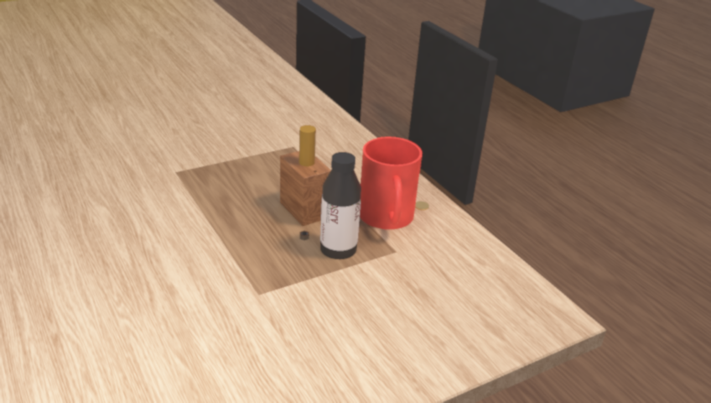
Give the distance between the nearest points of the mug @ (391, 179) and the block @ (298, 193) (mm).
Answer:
43
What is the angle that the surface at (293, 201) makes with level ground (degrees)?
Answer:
90
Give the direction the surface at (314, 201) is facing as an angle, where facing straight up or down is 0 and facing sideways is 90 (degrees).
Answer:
90
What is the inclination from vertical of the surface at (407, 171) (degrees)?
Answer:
0
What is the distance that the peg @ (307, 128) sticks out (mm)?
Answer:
53
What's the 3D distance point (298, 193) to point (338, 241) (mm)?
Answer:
102
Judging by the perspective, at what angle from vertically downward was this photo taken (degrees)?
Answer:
57
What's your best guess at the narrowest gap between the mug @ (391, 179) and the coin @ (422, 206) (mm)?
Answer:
7
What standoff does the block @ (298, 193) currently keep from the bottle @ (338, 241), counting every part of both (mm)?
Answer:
42
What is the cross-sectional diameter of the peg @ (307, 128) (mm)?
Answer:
22
